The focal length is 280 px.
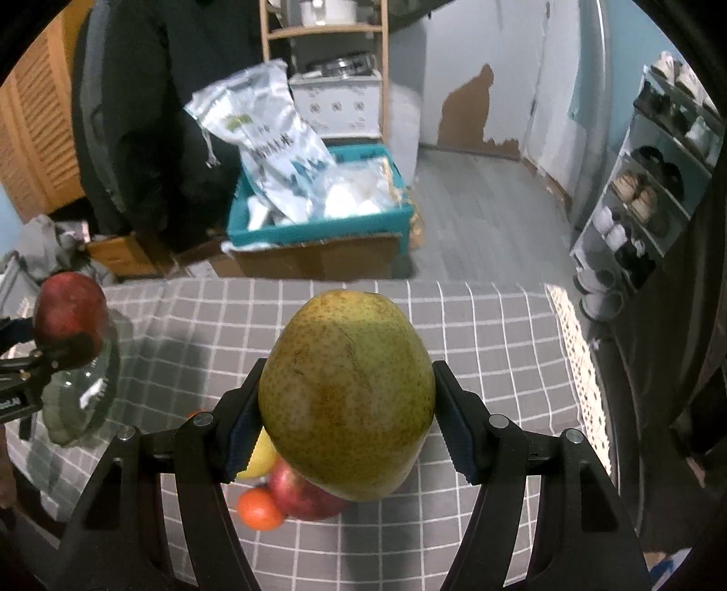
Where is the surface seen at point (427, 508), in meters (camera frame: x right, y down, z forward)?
(0.075, 0.212, 0.211)

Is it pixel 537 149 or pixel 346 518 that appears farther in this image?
pixel 537 149

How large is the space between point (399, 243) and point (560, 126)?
1.398 metres

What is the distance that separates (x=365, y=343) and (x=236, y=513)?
0.271 meters

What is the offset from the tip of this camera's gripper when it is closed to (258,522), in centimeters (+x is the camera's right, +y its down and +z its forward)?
(-8.4, 16.6, 4.8)

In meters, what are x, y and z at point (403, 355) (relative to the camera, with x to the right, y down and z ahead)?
(0.017, 0.020, 0.088)

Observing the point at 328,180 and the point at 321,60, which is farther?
the point at 321,60

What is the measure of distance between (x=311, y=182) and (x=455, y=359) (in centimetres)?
41.3

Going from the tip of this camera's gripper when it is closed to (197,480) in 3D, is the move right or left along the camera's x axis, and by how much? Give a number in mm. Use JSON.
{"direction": "left", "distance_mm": 36}

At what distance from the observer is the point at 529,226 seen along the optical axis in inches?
39.81

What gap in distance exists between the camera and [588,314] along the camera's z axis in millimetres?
706

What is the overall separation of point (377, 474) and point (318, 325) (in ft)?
0.176

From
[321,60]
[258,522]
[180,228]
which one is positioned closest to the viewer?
[258,522]

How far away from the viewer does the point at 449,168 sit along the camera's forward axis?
50.72 inches

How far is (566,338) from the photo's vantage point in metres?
0.283

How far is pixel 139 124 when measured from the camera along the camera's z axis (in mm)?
356

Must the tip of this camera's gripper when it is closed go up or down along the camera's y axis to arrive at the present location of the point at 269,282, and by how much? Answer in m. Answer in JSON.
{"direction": "up", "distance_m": 0.052}

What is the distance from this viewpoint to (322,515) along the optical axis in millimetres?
179

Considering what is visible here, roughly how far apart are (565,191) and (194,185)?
170.7 cm

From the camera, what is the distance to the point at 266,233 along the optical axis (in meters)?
0.479

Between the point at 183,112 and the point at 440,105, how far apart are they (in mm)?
1309

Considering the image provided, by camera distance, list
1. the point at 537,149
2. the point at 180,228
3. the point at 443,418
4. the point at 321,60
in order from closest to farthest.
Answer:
the point at 443,418, the point at 321,60, the point at 180,228, the point at 537,149

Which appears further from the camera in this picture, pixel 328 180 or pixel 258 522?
pixel 328 180

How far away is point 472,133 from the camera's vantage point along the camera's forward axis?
4.339 feet

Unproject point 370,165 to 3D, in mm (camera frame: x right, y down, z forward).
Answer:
(33, -220, 444)

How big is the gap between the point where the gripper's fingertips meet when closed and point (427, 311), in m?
0.223

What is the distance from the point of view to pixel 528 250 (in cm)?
92.2
